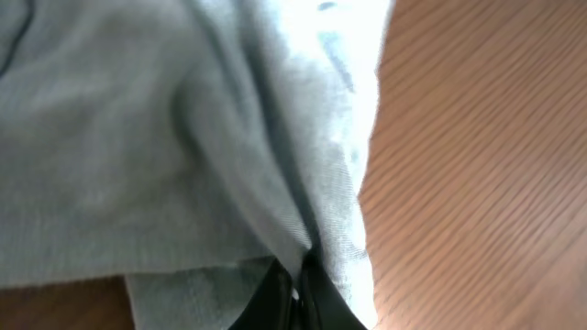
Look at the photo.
| distance from the surface at 475,194 to the surface at 93,78 (inches) | 5.7 |
| the surface at 537,236 z-depth (inches) | 5.9 |
| more remote of the surface at 93,78 and the surface at 357,265 | surface at 357,265 |
